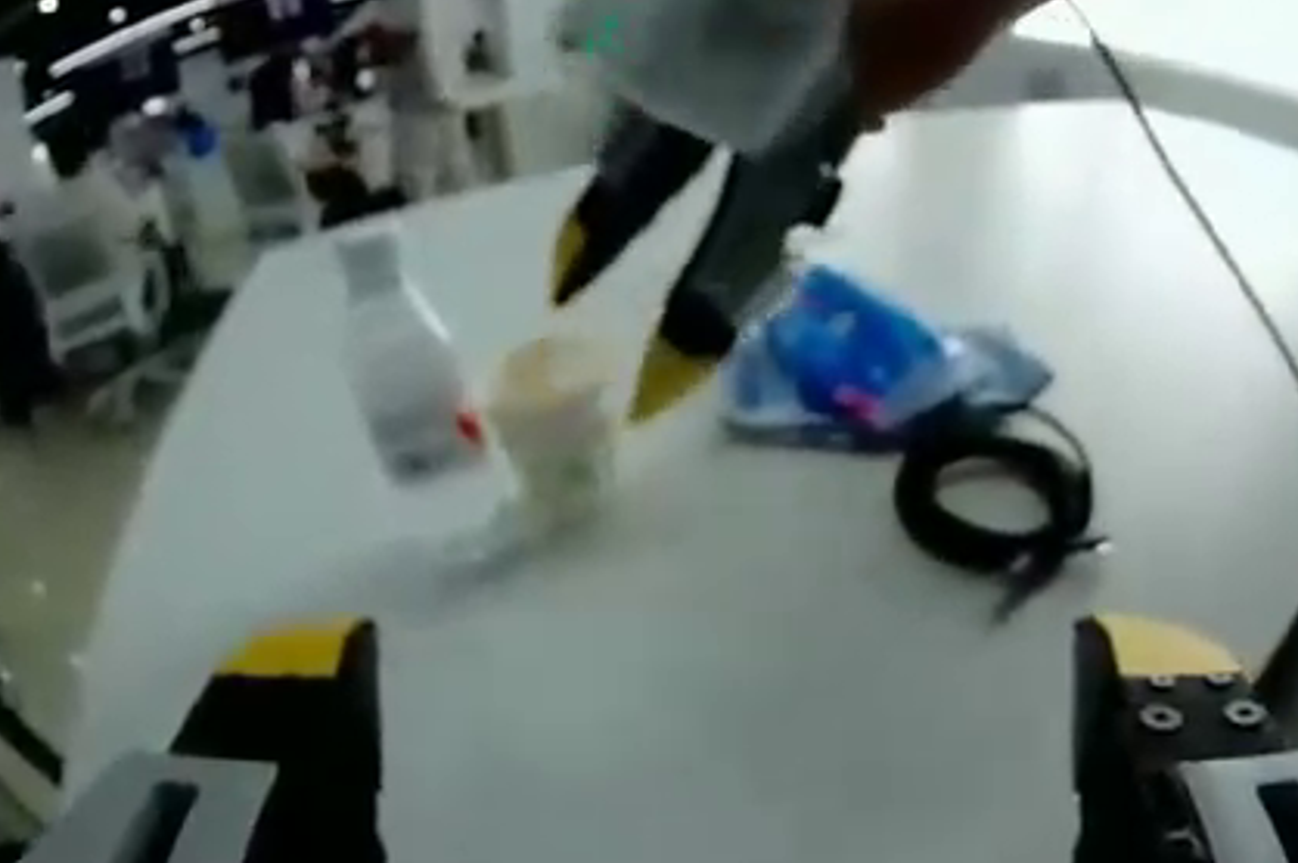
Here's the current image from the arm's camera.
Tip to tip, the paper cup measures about ten centimetres.
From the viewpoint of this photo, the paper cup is thirty-one centimetres away.
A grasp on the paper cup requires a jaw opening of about six centimetres.
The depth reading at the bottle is twenty-six centimetres.
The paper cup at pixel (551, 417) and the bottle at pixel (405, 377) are seven centimetres apart.
